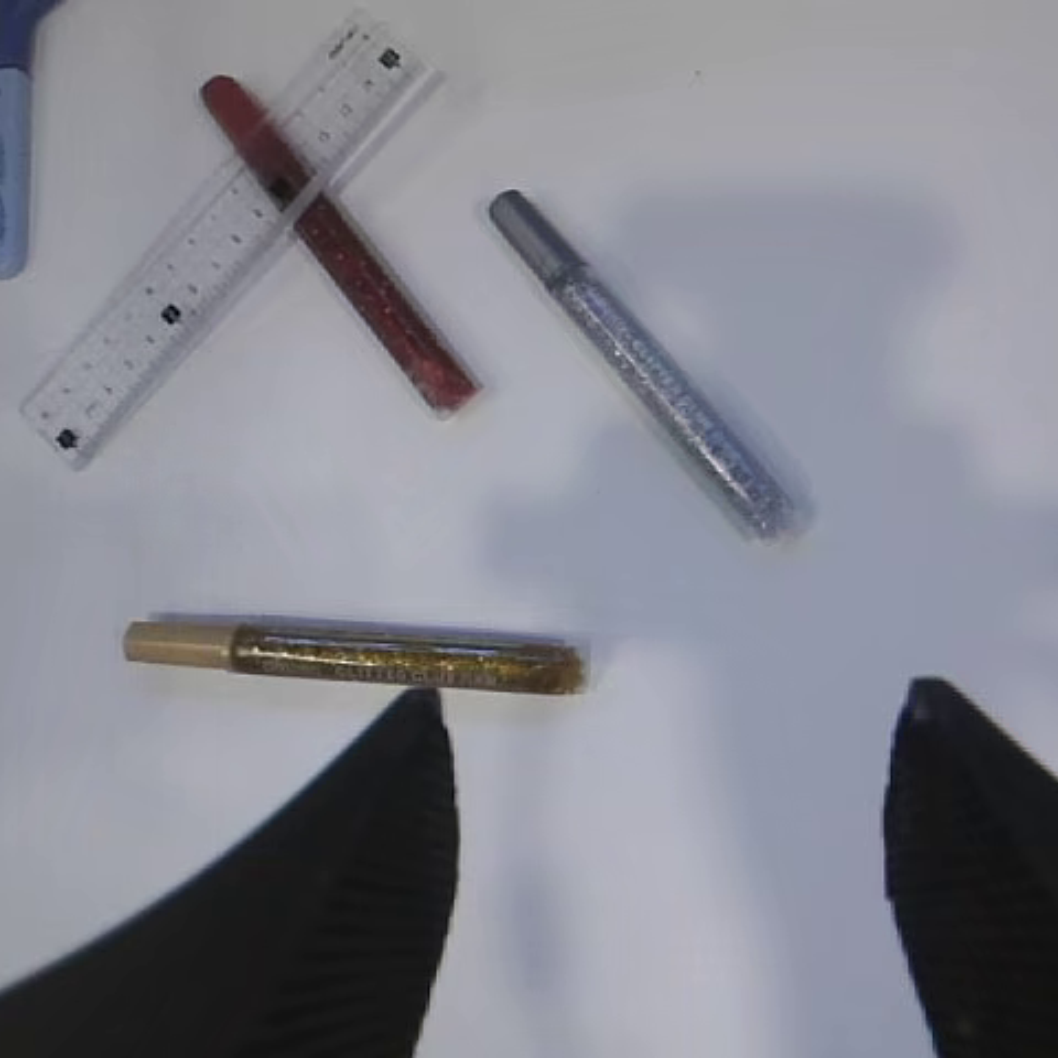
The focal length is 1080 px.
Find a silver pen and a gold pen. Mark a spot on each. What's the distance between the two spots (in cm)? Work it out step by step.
Silver pen: pixel (651, 366), depth ≈ 30.5 cm
Gold pen: pixel (353, 655), depth ≈ 29.9 cm
Difference in the image plane ≈ 11.5 cm
Depth difference = 30.5 - 29.9 = 0.6 cm
Straight-line distance = √(difference in the image plane² + depth difference²) = √(11.5² + 0.6²) = 11.5 cm
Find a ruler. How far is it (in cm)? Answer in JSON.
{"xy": [230, 232], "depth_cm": 32.7}
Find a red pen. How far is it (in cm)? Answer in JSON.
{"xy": [340, 245], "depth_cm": 32.0}
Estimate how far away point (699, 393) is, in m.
0.311
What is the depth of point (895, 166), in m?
0.320
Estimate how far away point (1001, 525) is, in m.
0.300
